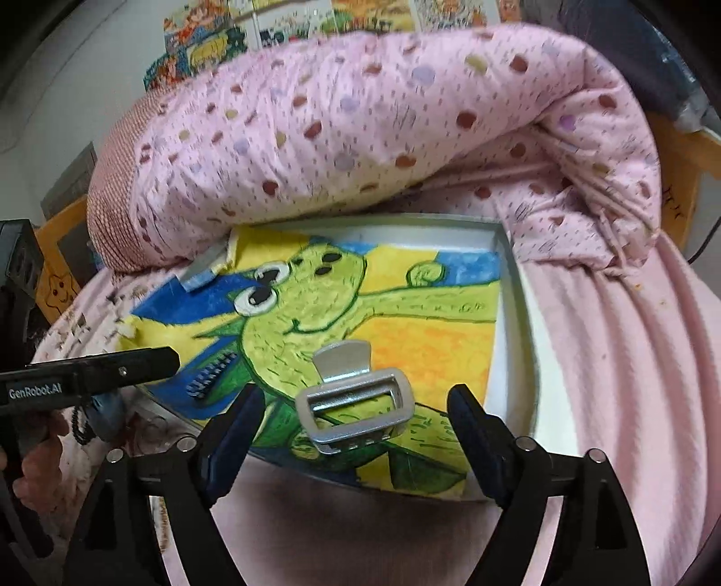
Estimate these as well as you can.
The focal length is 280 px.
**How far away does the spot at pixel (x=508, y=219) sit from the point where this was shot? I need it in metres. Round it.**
Approximately 0.26 m.

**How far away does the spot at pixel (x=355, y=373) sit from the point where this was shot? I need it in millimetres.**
Approximately 154 mm.

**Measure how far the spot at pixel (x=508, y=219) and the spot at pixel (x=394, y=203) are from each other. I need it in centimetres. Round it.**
Approximately 13 cm.

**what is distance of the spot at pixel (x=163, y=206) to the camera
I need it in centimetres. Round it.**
Approximately 26 cm.

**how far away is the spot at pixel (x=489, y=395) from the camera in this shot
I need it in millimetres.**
Approximately 158 mm.

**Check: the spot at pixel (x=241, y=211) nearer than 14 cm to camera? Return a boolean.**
False

